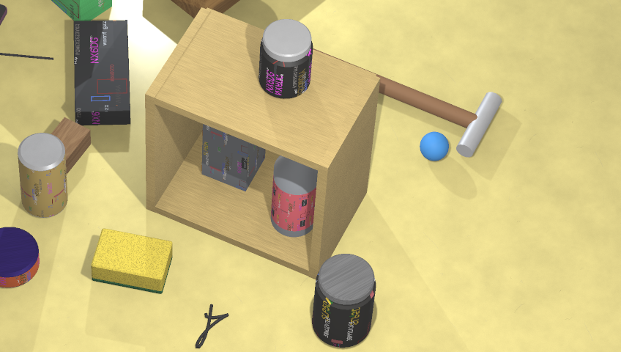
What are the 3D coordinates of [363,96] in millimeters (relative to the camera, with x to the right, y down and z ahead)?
(72, -108, 3264)

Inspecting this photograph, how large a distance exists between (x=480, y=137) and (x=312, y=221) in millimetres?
301

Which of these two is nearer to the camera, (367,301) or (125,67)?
(367,301)

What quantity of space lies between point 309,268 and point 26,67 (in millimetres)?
557

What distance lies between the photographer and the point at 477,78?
11.928 ft

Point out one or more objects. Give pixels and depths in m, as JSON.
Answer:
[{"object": "sponge", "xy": [132, 261], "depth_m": 3.364}]

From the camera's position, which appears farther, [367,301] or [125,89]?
[125,89]

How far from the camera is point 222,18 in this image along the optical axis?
10.932 feet

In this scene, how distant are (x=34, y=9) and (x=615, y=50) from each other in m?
0.889

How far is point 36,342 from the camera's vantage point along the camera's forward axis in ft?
10.909

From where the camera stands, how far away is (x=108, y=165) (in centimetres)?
350.8

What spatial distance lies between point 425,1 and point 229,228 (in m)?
0.534

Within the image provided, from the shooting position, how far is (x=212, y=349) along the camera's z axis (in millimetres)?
3333

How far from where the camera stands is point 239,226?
3.439 m

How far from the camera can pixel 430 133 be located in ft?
11.558

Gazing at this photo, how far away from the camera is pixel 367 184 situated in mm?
3511

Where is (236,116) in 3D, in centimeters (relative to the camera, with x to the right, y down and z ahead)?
(-9.9, -7.9, 323.3)
